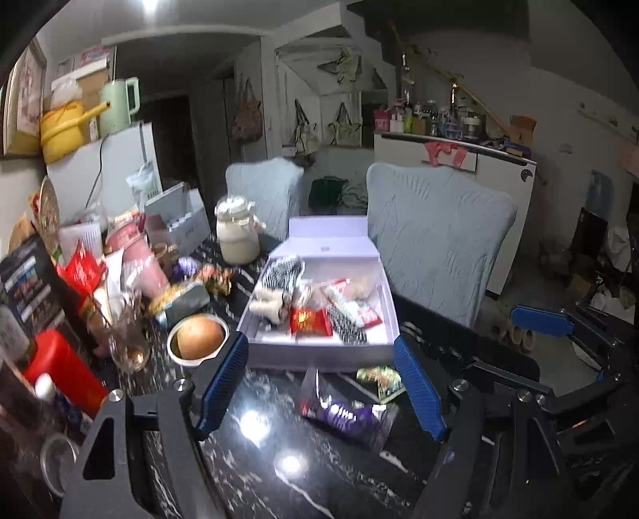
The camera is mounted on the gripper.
### Give me the depth of pixel (173, 264). I need it in centimeters. Use a full sentence.
Pixel (173, 264) is at a depth of 54.4 cm.

### Range to pixel (499, 185) in centimeters? Use a full sentence.
Pixel (499, 185) is at a depth of 111.0 cm.

### How far does the camera sit from pixel (261, 208) in centimeters? Use a full sentence.
Pixel (261, 208) is at a depth of 79.3 cm.

### Which one is farther, camera-wise: pixel (409, 313) or pixel (204, 368)? Use a full sentence.
In this photo, of pixel (409, 313) and pixel (204, 368), the more distant one is pixel (409, 313).

### Looking at this photo, what's the depth of pixel (185, 177) in centimeters? Use a full sentence.
The range from the camera to pixel (185, 177) is 318.9 cm.

### Tell me how far into the scene pixel (209, 207) sits, measured from the camera. I need it in centimeters. Use a full sentence.
In camera coordinates, pixel (209, 207) has a depth of 347.4 cm.

### Can you measure pixel (499, 185) to pixel (173, 264) in centimeters? Use a full sentence.
A straight line from pixel (499, 185) to pixel (173, 264) would be 163.6 cm long.

